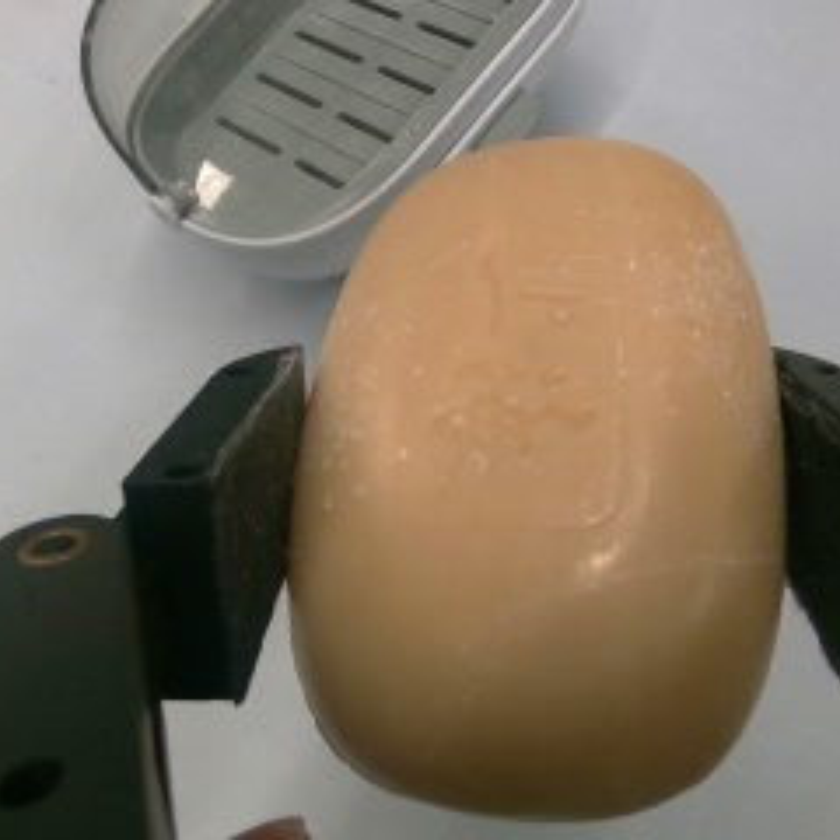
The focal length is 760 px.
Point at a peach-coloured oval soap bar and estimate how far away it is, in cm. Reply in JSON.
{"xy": [540, 519], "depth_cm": 7.7}
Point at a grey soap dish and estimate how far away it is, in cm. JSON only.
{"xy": [281, 106], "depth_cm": 19.5}
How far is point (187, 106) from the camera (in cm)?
19.8
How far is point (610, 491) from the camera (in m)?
0.077
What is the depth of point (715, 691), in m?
0.078
